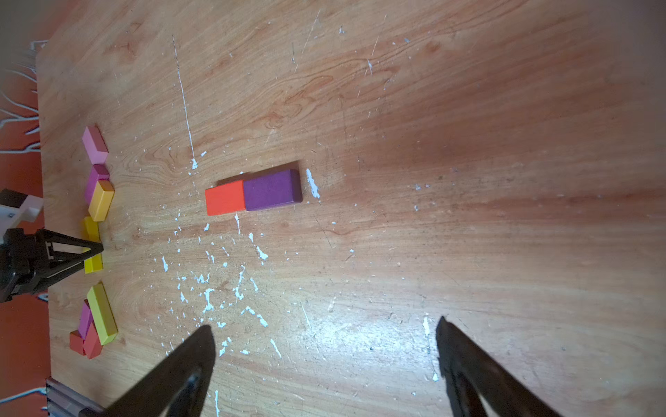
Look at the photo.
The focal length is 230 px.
| wrist-cam end effector alignment to the purple block near x=274, y=190 | Left by 5 cm, up by 0 cm. |
| end effector tip to the red-orange rectangular block near x=225, y=197 distance | 20 cm. |
| forward gap from the fingertips along the approach axis to the purple block near x=274, y=190 | 14 cm. |
